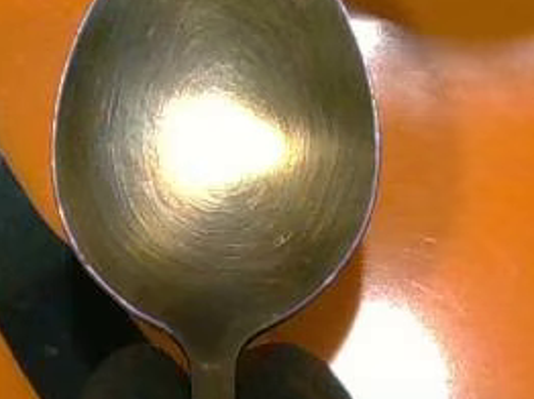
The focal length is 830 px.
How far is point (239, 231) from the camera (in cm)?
10.7
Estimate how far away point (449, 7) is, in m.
0.112
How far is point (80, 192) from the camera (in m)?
0.110
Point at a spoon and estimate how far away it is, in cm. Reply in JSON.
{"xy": [217, 129], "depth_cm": 10.9}
